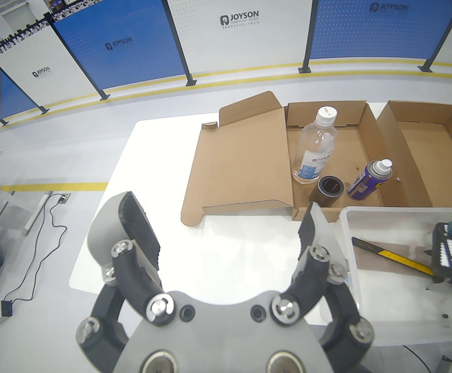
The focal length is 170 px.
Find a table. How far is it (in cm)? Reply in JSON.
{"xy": [226, 241], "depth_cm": 38.8}
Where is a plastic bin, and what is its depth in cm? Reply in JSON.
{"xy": [389, 209], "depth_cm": 27.0}
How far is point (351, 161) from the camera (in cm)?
42.3
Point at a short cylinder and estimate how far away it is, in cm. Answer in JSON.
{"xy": [328, 190], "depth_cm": 34.5}
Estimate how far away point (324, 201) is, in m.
0.34
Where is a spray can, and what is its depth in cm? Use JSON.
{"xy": [368, 178], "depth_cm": 31.3}
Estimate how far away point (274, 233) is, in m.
0.38
